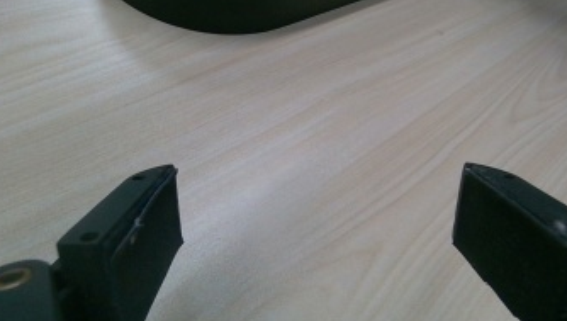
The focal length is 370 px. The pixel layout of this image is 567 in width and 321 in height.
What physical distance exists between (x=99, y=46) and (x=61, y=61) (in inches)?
0.76

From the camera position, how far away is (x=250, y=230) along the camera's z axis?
0.504ft

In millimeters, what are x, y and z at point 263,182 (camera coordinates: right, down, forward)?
(-9, 10, 167)

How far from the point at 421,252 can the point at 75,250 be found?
145mm

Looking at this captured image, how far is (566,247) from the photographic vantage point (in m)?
0.062

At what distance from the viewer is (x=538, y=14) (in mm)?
319

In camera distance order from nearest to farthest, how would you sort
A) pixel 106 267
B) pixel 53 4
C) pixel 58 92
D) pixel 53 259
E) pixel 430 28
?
1. pixel 106 267
2. pixel 53 259
3. pixel 58 92
4. pixel 53 4
5. pixel 430 28

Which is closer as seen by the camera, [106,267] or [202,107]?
[106,267]

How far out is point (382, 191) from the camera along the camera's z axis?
7.07 inches

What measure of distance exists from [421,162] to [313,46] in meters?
0.093

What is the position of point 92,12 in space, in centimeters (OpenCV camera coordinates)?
(-10.2, -7.9, 19.5)

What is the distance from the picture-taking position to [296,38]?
0.732ft

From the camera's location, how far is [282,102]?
19.4cm

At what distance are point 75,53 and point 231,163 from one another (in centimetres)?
9.6

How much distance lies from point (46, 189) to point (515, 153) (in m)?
0.241

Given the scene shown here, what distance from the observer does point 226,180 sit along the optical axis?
0.534ft

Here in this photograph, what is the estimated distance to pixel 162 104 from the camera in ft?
0.576

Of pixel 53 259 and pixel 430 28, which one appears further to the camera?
pixel 430 28

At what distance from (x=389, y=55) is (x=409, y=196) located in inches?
3.99

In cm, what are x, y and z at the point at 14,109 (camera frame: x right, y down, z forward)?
(-11.5, -2.2, 15.6)

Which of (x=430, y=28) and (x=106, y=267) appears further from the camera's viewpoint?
(x=430, y=28)

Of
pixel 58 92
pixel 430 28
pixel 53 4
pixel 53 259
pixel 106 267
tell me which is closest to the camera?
pixel 106 267

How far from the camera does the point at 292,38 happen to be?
0.223 m
